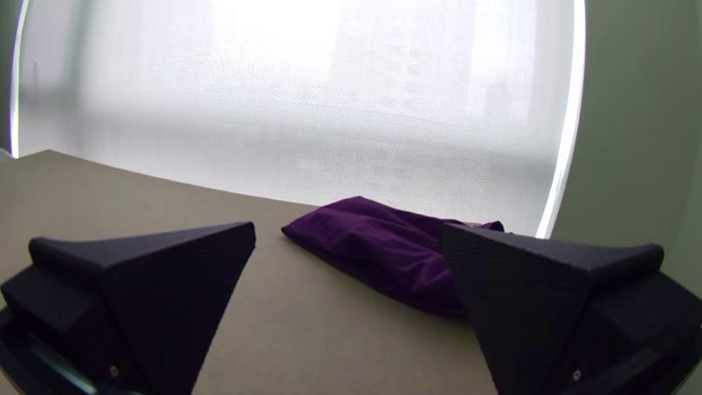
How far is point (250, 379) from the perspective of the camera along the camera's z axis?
19.6 centimetres

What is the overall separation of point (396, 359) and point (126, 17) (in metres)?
0.92

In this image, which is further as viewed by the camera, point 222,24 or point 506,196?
point 506,196

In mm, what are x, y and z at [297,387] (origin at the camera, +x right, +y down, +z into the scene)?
(-41, 150, 198)

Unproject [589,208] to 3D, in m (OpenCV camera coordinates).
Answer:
(0.659, 0.058, 0.639)

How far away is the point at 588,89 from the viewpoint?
539 mm

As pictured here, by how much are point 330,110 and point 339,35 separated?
0.530ft

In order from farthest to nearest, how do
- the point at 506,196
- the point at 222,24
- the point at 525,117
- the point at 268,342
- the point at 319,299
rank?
1. the point at 506,196
2. the point at 525,117
3. the point at 222,24
4. the point at 319,299
5. the point at 268,342

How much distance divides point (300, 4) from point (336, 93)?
21.1 centimetres

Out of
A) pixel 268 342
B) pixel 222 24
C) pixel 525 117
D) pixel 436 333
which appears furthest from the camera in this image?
pixel 525 117

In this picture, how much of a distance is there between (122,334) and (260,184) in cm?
63.9

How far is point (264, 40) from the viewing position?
55.6 centimetres

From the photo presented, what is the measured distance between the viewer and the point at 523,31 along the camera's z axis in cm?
53.8

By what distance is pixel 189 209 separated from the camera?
0.46m

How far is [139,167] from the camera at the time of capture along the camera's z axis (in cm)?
65.1

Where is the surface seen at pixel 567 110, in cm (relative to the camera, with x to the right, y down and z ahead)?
(55.9, -20.0, 59.7)

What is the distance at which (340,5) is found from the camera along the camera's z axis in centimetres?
53.2

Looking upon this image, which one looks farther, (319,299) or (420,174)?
(420,174)

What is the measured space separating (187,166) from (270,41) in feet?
1.17

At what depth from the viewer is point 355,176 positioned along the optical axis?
25.69 inches

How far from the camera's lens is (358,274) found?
355 millimetres

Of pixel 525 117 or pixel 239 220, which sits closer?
pixel 239 220

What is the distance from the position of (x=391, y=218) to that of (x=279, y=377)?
271 millimetres
